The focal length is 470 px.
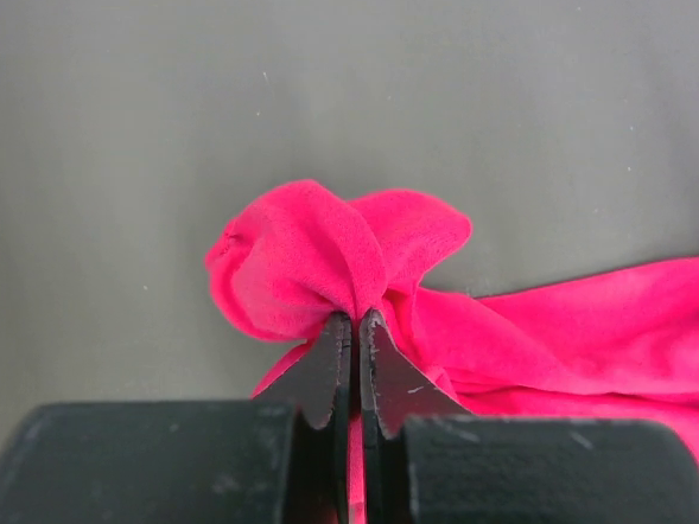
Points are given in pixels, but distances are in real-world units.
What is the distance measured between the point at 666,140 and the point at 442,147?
0.16 meters

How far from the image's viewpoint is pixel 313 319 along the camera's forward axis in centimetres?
14.1

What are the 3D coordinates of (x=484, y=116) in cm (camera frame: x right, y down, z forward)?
(8.5, -9.1, 28.9)

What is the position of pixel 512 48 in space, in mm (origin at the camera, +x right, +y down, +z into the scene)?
(105, -138, 296)

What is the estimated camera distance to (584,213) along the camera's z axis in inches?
11.57

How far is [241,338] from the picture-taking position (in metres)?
0.26

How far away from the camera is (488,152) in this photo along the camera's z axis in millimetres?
288

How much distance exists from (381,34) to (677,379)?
0.27 meters

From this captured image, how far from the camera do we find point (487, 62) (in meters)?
0.29

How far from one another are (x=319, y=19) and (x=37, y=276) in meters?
0.22

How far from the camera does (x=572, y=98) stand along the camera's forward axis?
11.78 inches

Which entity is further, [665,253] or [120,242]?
[665,253]

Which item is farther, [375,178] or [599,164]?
[599,164]

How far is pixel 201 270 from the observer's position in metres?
0.26

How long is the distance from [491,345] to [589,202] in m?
0.12

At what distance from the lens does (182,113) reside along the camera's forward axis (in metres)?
0.26

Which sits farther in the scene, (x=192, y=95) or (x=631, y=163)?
(x=631, y=163)

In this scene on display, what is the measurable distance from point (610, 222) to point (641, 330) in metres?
0.07

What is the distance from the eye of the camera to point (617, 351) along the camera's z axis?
271 millimetres

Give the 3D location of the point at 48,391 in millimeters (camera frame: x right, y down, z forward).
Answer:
(-159, 68, 243)

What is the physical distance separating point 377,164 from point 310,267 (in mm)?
154
